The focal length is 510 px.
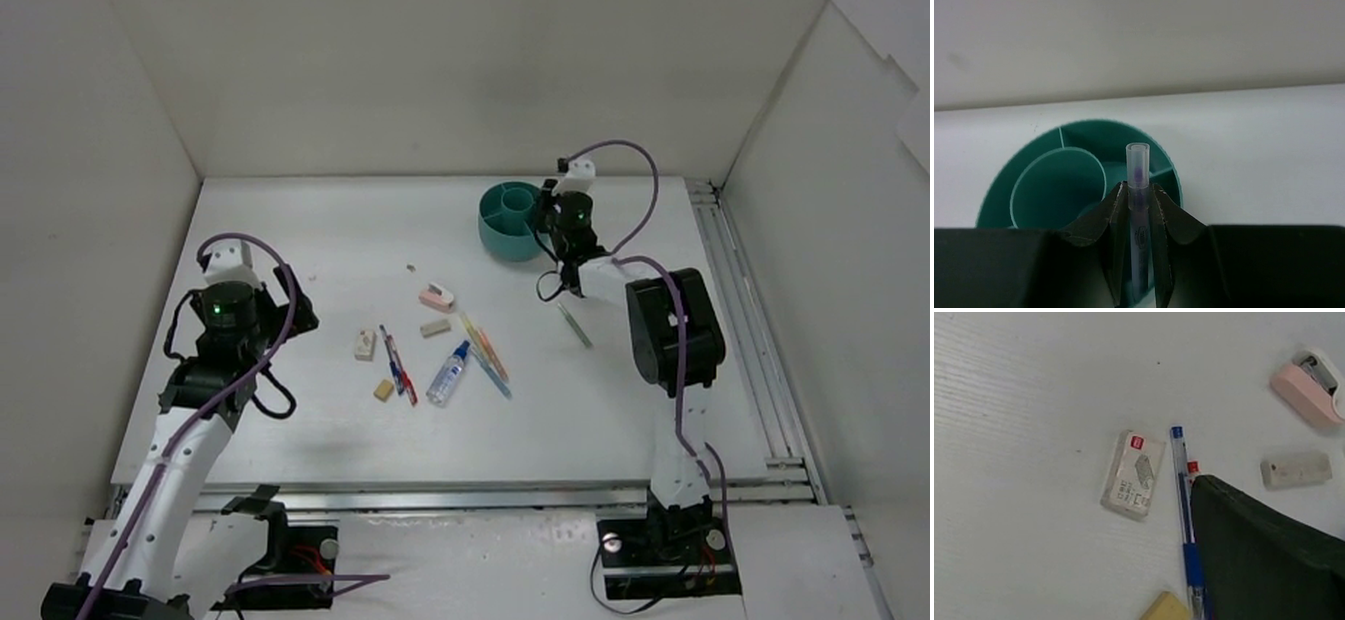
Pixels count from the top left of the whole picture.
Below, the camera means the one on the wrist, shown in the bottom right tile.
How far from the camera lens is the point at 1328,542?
0.102 m

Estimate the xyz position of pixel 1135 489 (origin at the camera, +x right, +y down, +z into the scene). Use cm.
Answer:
(-0.4, 1.6, 35.4)

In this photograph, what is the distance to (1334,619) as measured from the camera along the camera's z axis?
81 millimetres

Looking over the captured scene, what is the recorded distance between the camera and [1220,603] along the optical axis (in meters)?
0.131

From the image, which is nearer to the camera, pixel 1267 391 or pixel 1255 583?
pixel 1255 583

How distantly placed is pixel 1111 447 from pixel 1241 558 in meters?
0.257

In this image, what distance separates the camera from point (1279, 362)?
43.2 centimetres

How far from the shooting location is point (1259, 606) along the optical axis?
108 millimetres

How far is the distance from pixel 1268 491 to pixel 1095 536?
0.468 feet

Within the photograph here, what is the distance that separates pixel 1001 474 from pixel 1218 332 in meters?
0.208

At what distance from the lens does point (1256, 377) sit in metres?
0.422

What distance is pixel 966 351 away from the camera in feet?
1.103

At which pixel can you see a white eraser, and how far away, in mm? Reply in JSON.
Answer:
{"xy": [1133, 476], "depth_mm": 355}

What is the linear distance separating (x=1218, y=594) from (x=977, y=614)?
0.759ft

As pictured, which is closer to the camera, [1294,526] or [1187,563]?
[1294,526]

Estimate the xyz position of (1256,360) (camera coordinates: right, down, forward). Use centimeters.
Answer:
(9.3, -8.5, 42.4)

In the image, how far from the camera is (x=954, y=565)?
1.039 ft

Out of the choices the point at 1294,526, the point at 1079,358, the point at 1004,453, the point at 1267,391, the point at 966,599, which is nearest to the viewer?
the point at 1294,526
